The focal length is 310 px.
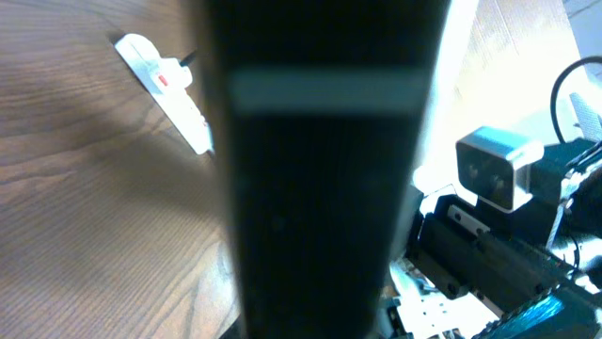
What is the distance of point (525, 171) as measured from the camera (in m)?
0.17

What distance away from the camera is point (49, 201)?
273 mm

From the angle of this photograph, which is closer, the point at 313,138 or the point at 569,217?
the point at 313,138

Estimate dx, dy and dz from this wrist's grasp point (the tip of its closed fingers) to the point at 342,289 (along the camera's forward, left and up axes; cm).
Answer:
(-3.6, -0.9, 1.1)

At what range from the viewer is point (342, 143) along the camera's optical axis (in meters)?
0.05

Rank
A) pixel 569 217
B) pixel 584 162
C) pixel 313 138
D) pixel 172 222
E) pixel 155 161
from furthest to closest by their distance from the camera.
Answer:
1. pixel 155 161
2. pixel 172 222
3. pixel 569 217
4. pixel 584 162
5. pixel 313 138

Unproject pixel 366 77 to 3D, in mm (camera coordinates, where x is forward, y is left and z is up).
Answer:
(45, -9, 14)

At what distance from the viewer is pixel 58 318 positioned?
238 mm

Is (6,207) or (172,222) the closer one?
(6,207)

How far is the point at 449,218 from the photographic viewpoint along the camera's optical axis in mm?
235

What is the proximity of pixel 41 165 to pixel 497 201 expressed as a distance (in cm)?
37.6

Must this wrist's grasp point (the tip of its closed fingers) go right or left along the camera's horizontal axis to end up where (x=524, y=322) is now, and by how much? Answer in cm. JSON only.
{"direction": "right", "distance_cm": 10.7}

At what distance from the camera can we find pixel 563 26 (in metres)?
0.74

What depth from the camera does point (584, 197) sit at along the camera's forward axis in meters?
0.20

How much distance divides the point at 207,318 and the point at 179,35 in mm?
588

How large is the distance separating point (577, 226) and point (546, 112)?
2.614 ft

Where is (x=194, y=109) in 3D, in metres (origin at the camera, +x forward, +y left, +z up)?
(0.520, 0.186, 0.103)

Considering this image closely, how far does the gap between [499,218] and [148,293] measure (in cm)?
32.7

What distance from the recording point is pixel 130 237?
0.33 m

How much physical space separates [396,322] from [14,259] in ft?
1.46

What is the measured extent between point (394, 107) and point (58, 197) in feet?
1.11

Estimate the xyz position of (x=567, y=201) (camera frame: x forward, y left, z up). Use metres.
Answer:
(0.172, -0.151, -0.018)

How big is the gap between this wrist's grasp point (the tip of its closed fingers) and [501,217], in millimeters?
168

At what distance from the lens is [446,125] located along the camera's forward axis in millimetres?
867

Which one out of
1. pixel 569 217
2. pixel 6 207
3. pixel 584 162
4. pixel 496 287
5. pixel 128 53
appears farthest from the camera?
pixel 128 53

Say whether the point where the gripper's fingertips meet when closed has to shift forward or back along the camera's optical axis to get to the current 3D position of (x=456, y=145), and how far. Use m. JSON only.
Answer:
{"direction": "forward", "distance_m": 0.100}
